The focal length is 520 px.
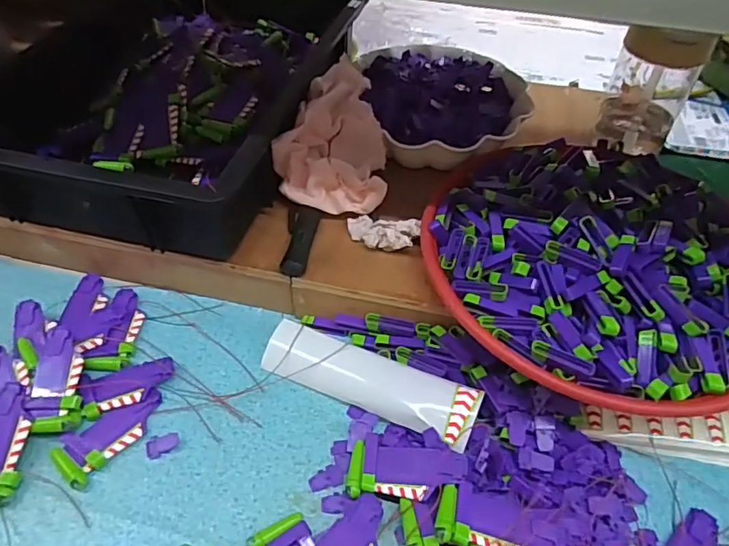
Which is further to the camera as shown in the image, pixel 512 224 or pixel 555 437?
pixel 512 224

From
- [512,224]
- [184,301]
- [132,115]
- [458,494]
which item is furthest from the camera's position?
[132,115]

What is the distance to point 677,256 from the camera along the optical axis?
447mm

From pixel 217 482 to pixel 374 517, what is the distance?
128mm

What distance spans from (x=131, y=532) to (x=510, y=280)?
352 millimetres

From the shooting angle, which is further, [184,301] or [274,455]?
[184,301]

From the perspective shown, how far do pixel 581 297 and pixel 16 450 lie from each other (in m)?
0.464

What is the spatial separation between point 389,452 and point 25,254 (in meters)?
0.434

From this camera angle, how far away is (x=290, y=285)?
1.595ft

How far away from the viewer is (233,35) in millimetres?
683

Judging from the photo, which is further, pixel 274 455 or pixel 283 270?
pixel 283 270

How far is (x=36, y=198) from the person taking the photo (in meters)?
0.483

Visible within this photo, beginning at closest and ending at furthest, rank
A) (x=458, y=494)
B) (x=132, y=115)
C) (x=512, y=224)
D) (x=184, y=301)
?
(x=458, y=494) < (x=512, y=224) < (x=184, y=301) < (x=132, y=115)

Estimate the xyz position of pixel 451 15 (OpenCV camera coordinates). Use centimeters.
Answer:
(17.7, -52.2, 105.9)

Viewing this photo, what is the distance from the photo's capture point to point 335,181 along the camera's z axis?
1.670 feet

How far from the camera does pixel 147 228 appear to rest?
453 millimetres

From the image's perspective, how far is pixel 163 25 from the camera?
26.90 inches

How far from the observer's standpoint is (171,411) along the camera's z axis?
0.447 m

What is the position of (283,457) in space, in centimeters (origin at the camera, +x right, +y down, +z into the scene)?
(-6.6, 15.1, 42.7)

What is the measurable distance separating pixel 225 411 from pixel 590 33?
0.988 metres

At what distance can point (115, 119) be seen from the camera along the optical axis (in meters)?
0.582

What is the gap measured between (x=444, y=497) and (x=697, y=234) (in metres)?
0.317

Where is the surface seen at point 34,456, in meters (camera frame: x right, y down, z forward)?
(-0.261, 0.146, 0.414)
